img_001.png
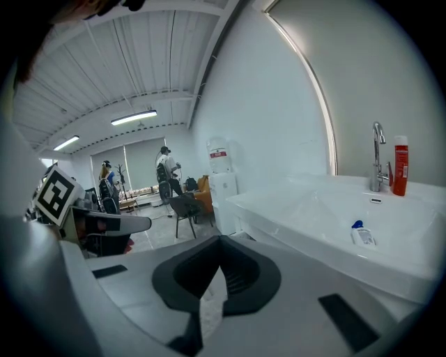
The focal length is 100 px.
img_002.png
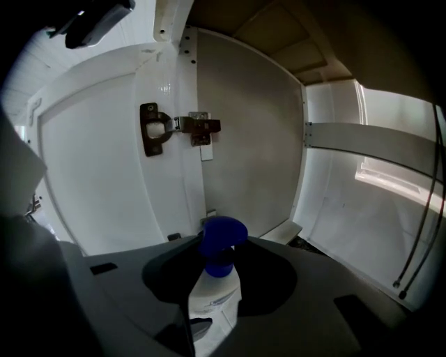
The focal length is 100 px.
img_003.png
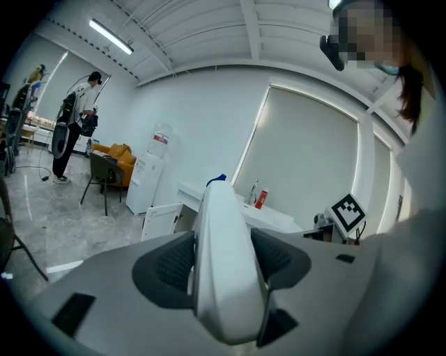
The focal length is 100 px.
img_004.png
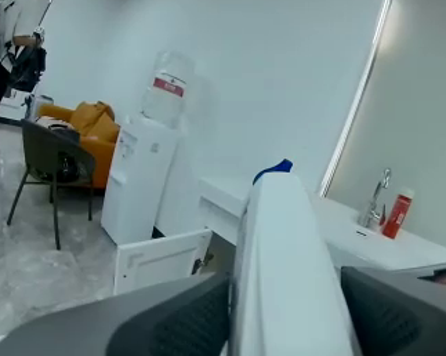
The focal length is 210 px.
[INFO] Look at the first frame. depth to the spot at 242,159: 1.2 meters
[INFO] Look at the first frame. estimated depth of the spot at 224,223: 1.3 meters
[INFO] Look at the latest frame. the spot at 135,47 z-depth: 2.1 meters
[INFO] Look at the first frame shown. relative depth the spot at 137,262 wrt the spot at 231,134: -1.2 meters
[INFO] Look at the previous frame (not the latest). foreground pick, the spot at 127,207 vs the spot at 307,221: The spot at 307,221
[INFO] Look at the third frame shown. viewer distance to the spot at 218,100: 1.3 meters
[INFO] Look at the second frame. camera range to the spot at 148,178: 0.1 meters
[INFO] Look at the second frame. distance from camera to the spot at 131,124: 0.1 meters
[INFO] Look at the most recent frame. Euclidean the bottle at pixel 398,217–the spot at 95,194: 2.3 meters
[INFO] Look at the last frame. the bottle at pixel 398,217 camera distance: 0.6 meters
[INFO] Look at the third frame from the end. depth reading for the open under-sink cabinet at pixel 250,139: 0.2 meters
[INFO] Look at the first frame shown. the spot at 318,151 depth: 0.5 meters
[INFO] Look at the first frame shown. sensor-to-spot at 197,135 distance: 2.9 meters
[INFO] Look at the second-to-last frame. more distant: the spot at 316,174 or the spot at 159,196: The spot at 159,196
